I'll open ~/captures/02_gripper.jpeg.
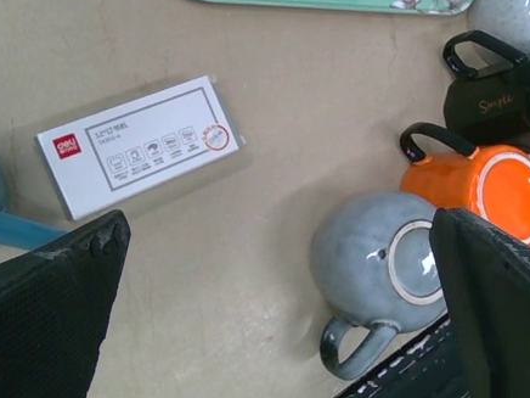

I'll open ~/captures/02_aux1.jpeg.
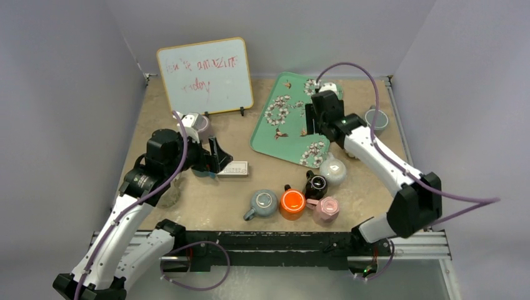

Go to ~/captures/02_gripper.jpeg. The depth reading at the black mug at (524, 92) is 40.7 cm.
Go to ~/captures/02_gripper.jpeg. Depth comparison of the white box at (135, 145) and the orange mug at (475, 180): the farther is the orange mug.
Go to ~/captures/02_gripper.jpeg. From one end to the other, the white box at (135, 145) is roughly 11.1 cm.
